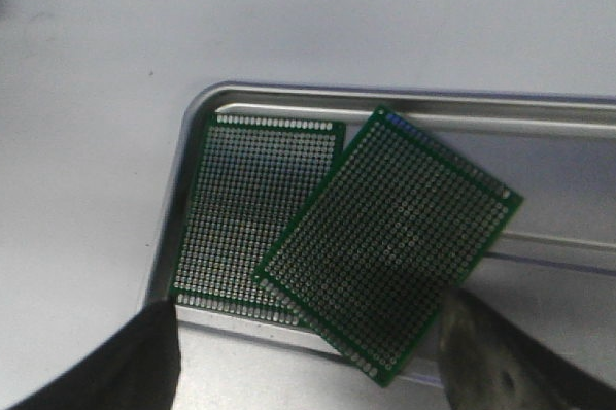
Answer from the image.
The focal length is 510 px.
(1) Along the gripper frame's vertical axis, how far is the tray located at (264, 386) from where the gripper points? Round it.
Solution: 0.06 m down.
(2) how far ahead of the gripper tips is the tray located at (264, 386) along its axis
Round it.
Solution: Approximately 0.05 m.
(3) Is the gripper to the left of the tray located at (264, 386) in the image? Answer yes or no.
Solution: No.
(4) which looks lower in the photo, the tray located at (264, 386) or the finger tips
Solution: The tray located at (264, 386).
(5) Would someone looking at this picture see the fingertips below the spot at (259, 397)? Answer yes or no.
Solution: No.
